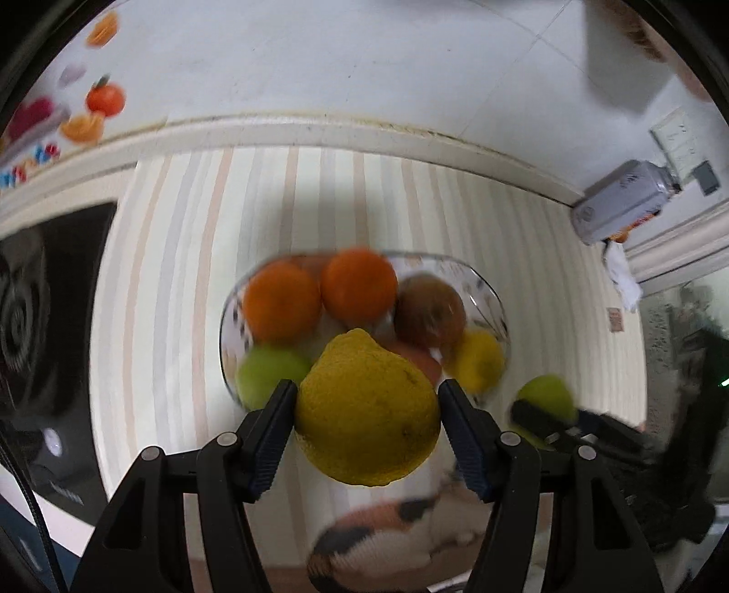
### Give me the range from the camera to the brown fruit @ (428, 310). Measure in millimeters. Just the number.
216

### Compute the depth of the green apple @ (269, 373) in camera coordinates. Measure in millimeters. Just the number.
178

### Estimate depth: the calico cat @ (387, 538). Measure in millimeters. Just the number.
218

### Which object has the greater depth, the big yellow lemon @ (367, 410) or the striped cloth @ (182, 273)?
striped cloth

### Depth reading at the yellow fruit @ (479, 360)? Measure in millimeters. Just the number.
220

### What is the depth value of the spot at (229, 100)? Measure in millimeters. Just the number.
212

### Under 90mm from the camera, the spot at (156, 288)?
Nope.

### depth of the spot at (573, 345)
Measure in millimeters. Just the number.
336

